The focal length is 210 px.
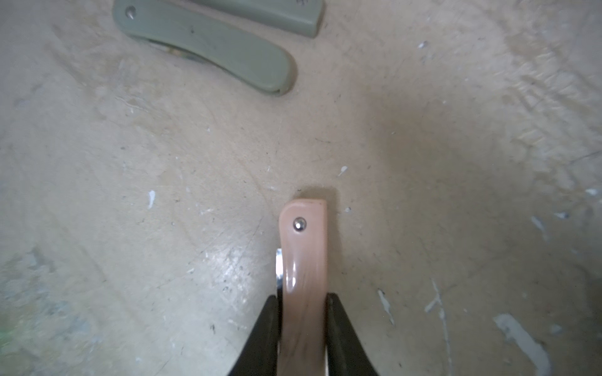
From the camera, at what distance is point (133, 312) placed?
0.111 meters

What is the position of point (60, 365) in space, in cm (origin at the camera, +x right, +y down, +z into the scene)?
(-12.5, 8.6, 11.0)

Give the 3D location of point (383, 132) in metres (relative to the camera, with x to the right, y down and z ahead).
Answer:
(0.045, -0.027, 0.113)

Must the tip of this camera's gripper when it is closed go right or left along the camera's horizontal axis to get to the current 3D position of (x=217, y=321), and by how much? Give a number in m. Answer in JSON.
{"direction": "left", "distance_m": 0.043}

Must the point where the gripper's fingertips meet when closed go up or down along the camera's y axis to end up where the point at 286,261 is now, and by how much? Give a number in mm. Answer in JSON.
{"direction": "up", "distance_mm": 21}

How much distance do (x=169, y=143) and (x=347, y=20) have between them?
0.116m

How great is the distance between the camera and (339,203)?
0.367 ft

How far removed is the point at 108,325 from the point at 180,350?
4.0 cm

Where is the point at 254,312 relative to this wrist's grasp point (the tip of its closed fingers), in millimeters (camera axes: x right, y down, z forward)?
(-24, 10, 14)

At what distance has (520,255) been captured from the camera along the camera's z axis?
4.31 inches

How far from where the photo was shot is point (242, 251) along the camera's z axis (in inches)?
4.38

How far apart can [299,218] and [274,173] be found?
1.25 inches

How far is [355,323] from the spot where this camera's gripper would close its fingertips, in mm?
34

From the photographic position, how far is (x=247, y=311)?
110mm

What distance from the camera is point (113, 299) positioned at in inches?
4.38

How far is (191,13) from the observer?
0.107 meters

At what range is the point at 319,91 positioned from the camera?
4.52 inches

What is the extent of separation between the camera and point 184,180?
0.372ft

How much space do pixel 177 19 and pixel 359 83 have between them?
9.9 cm

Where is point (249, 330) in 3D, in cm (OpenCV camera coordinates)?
(-2.6, 6.9, 10.9)

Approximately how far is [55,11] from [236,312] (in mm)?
186

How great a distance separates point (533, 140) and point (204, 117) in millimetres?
177
